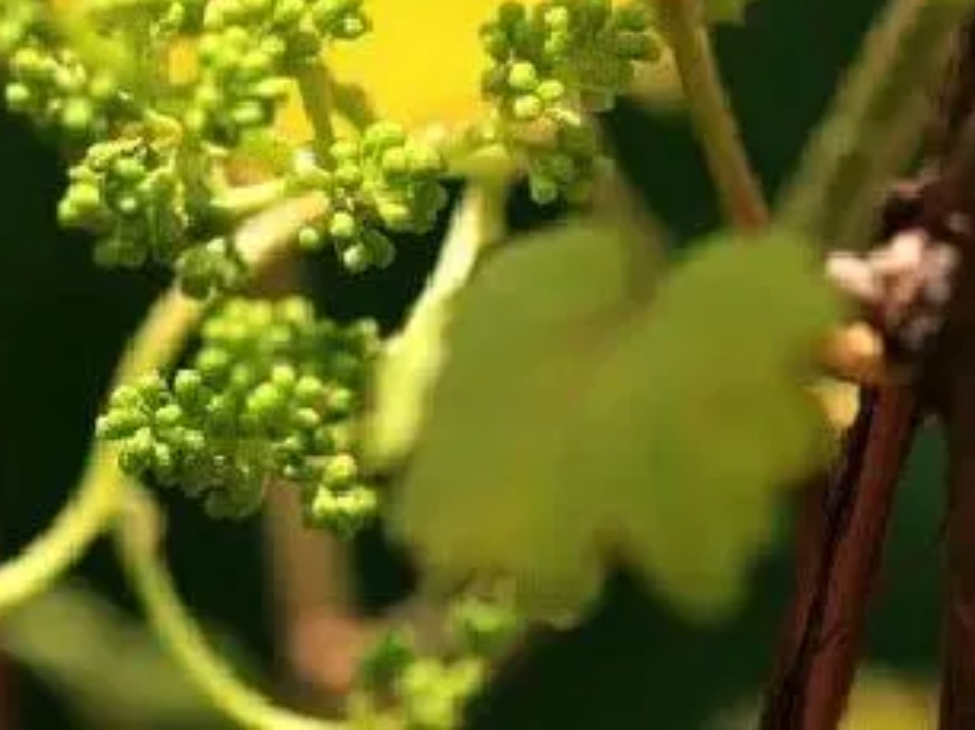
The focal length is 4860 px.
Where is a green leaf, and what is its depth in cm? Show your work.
Pixel: (619, 419)
Endpoints: (403, 540), (833, 298)
Apparent size = sqrt((833 - 403)^2 + (540 - 298)^2) = 493 px
True size ≈ 3.1 cm
Depth = focal length * true size / apparent size = 4860 * 3.1 / 493 = 30.6 cm
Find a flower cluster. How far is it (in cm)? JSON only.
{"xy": [562, 81], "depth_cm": 34.8}
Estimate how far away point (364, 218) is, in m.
0.348
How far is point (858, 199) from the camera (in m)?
0.340
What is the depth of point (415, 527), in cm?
30.4
